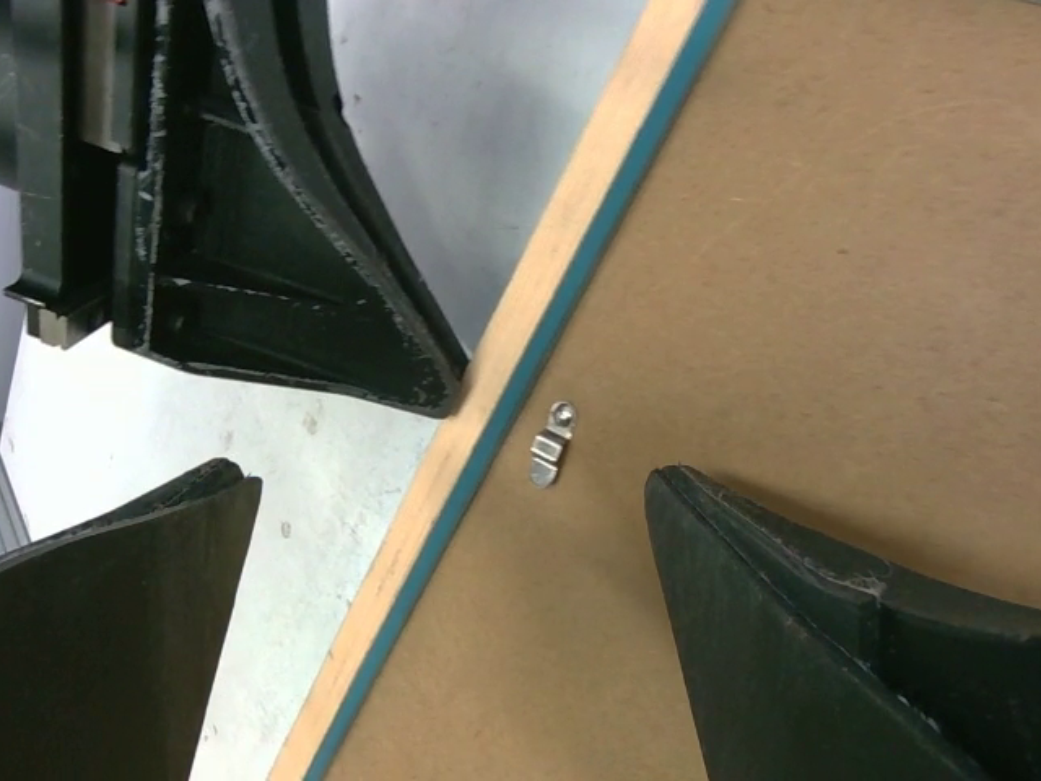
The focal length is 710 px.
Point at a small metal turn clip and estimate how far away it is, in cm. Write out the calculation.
Pixel: (550, 443)
Endpoints: (535, 484), (566, 402)
Apparent span = √((566 − 535)² + (484 − 402)²) = 88 px
Physical span ≈ 2.3 cm
Distance from the camera = focal length × physical span / apparent span = 710 × 2.3 / 88 = 18.6 cm
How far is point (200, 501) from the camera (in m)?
0.120
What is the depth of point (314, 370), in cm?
18.3
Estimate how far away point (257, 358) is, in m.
0.181
